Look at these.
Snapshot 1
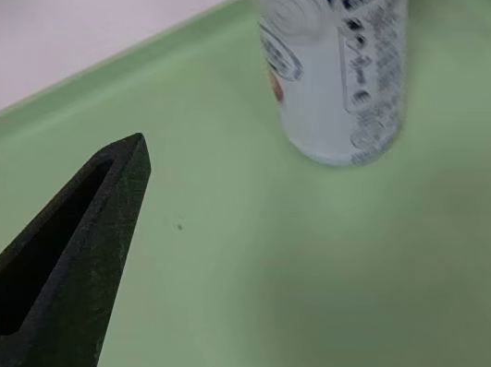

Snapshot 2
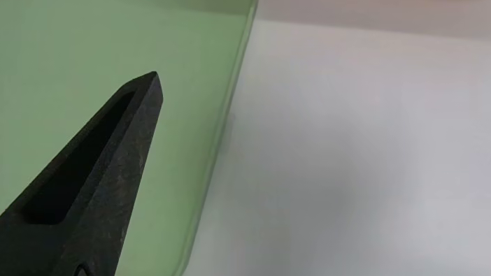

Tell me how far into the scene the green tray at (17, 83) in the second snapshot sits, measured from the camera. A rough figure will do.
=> 389 mm.
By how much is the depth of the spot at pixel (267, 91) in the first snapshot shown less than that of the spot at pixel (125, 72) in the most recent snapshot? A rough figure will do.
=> 97 mm.
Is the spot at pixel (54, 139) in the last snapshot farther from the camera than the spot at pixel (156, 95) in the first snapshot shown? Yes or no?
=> Yes.
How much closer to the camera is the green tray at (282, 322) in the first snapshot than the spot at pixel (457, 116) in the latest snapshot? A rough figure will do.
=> 87 mm.
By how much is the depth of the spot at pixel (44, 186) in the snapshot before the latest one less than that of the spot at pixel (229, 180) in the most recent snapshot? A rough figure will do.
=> 54 mm.
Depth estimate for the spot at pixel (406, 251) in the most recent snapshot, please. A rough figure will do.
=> 283 mm.
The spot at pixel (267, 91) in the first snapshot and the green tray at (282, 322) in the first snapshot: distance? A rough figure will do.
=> 108 mm.
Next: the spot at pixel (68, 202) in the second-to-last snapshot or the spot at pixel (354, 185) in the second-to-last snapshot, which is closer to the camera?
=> The spot at pixel (68, 202) in the second-to-last snapshot.
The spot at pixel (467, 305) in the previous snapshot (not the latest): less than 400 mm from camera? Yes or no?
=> Yes.
